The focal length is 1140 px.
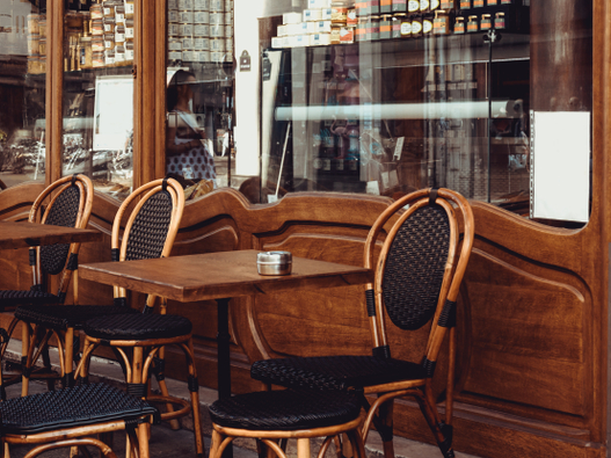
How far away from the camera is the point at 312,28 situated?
4577mm

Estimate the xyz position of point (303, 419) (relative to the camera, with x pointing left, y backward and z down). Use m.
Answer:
(0.01, -2.66, 0.44)

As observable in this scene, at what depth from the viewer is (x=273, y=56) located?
475 cm

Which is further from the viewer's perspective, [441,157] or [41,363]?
[41,363]

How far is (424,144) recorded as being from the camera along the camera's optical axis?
4.09 m

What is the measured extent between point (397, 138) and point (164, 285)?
5.25 feet

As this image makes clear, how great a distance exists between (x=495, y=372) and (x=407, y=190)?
734 mm

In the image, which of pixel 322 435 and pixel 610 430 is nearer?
pixel 322 435

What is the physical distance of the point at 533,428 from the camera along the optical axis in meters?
3.65

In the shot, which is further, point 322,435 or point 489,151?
point 489,151

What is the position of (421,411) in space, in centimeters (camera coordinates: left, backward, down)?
(-36, -361, 57)

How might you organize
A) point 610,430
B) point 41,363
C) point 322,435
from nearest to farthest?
point 322,435
point 610,430
point 41,363

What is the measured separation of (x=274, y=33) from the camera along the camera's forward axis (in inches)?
187

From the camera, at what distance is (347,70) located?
14.5 feet

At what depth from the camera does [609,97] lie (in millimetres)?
3396

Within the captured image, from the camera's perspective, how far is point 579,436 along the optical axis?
3518mm

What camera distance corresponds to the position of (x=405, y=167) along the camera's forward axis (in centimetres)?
414

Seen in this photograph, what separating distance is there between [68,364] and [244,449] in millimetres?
732

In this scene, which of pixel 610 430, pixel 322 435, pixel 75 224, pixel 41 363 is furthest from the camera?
pixel 41 363

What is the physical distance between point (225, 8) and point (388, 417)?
2199mm

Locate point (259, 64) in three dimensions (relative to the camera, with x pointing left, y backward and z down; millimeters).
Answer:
(196, -4815, -696)

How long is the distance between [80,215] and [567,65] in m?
2.08

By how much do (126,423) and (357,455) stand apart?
58 centimetres
